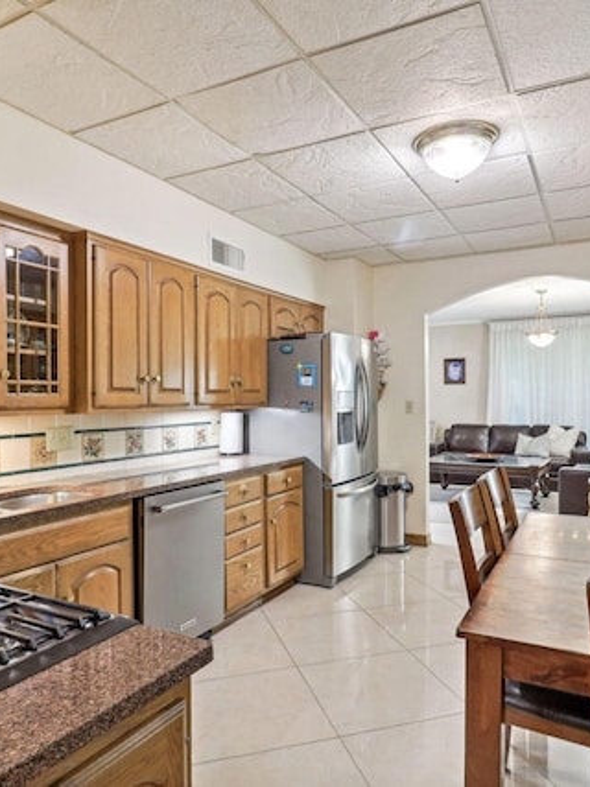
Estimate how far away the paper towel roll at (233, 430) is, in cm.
397.3
